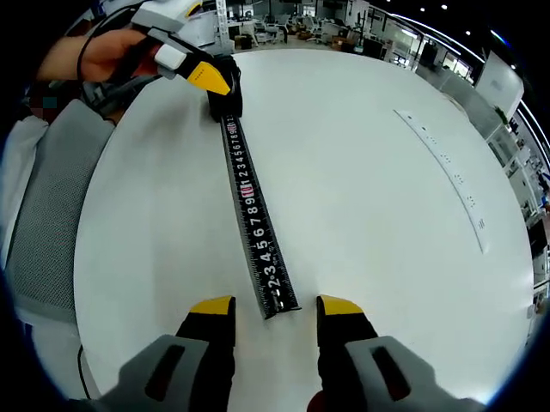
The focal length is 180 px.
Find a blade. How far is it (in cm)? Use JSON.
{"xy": [253, 215], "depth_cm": 14.2}
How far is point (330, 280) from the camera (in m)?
0.13
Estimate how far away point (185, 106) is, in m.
0.25
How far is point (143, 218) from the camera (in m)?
0.15
